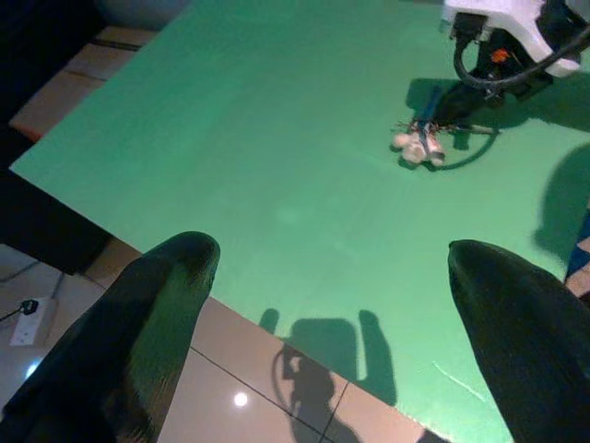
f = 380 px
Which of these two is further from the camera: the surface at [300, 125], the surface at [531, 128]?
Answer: The surface at [300, 125]
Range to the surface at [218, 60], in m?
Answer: About 0.506 m
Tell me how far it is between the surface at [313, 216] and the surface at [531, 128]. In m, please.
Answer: About 0.216 m
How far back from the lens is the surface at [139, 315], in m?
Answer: About 0.064 m
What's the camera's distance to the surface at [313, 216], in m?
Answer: About 0.352 m
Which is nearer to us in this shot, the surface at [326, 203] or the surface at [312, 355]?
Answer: The surface at [312, 355]
